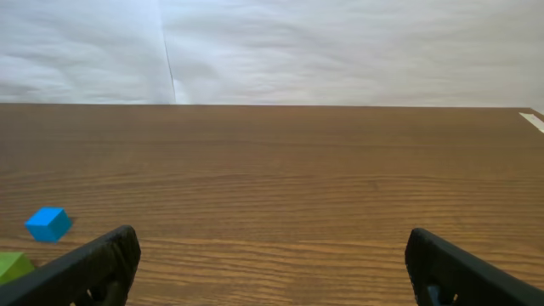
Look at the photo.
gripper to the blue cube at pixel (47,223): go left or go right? Left for the blue cube at pixel (47,223).
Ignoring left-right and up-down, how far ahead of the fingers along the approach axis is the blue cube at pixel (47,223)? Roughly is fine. 0.15 metres.
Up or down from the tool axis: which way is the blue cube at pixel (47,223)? You'd move down.
